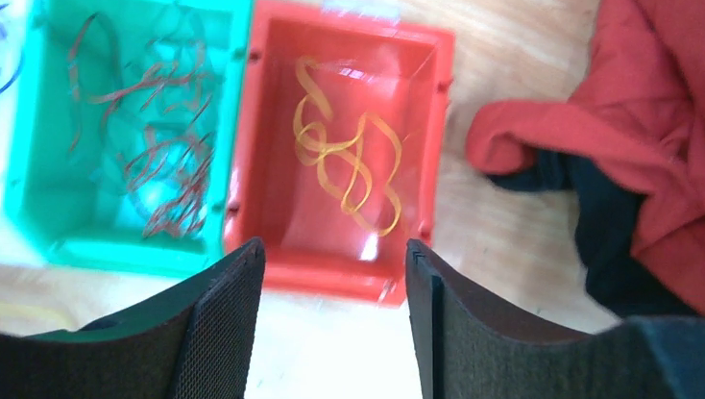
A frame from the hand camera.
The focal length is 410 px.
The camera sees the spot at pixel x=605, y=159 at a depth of 0.244 m.
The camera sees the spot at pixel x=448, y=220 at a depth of 0.325 m.
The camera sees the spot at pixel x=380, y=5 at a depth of 0.318 m.
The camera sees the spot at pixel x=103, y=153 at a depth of 0.300 m.
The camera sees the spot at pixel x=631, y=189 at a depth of 0.254 m.
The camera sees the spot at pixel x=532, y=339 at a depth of 0.061 m.
